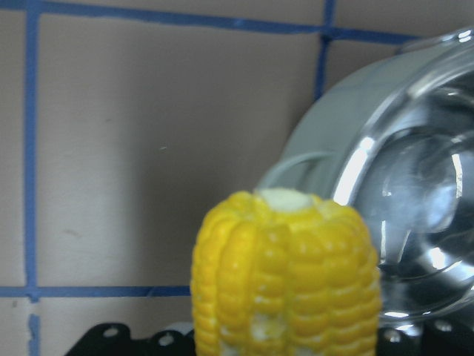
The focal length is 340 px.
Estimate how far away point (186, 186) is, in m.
0.304
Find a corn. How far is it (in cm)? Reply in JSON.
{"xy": [285, 272], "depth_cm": 8.7}
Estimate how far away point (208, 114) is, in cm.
29.8
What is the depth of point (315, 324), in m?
0.089
